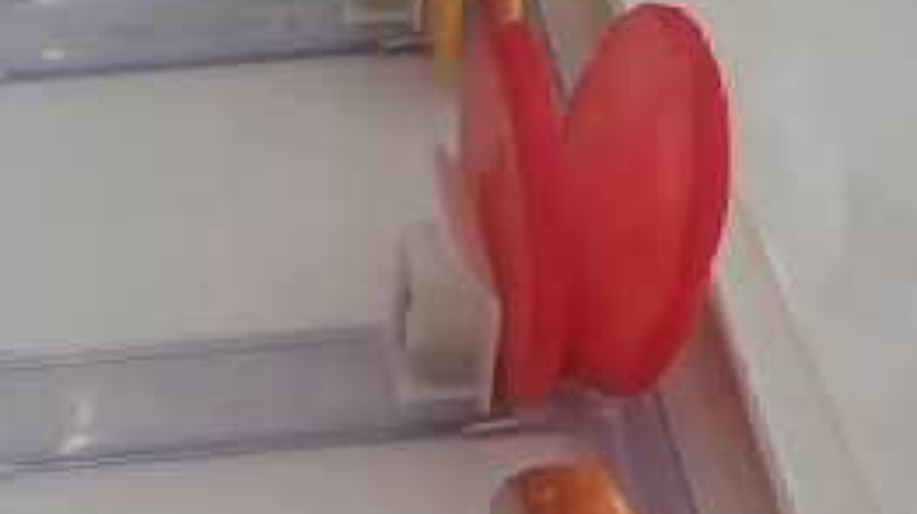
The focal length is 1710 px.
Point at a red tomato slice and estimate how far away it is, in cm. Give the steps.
Pixel: (652, 124)
Edges: (645, 8), (645, 389)
Size in pixels = 389 - 8 = 381 px
True size ≈ 8.1 cm
Distance from the camera = focal length × true size / size in pixels = 1710 × 8.1 / 381 = 36.4 cm
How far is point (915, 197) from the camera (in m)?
0.443
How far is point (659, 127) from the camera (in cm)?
35.2
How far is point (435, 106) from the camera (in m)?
0.467
